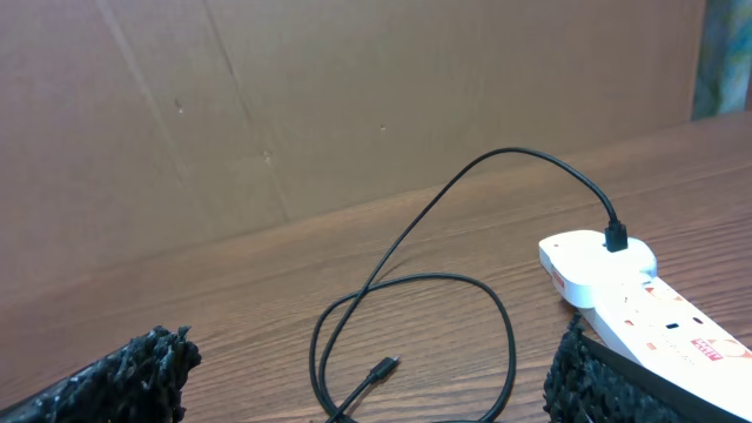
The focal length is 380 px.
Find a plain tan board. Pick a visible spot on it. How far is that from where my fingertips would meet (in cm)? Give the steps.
Where the fingertips would meet: at (371, 349), depth ≈ 9.5 cm
Plain tan board: at (395, 86), depth ≈ 56.9 cm
Forward = object depth − fingertip depth = 56.9 − 9.5 = 47.4 cm
Right of the fingertips ≈ 3.4 cm
Down from the fingertips ≈ -21.9 cm
Total distance = √(forward² + right² + down²) = √(47.4² + 3.4² + (-21.9)²) = 52.3 cm
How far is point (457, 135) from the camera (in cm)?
60.1
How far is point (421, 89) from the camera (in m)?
0.572
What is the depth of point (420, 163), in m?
0.619
